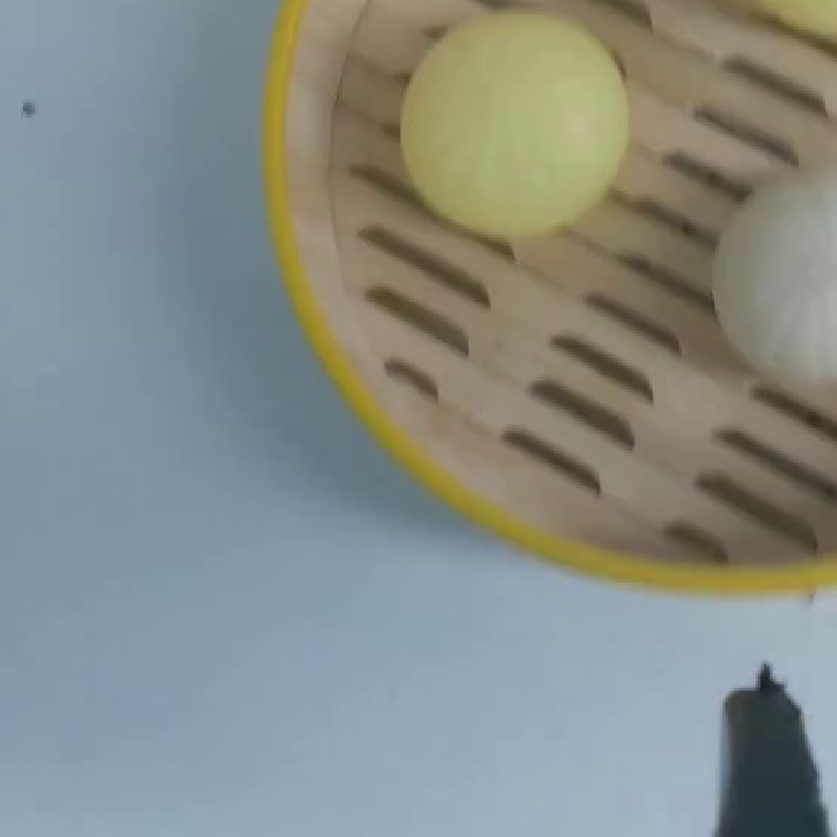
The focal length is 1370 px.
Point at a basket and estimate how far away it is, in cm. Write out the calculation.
Location: (540, 372)
Edge pixels: (761, 12), (761, 591)
Span in the image = 591 − 12 = 579 px
Real span ≈ 14.5 cm
Depth = focal length × real span / span in the image = 1370 × 14.5 / 579 = 34.3 cm
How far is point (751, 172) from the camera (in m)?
0.347
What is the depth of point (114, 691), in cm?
43.8
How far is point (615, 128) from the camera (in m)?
0.335
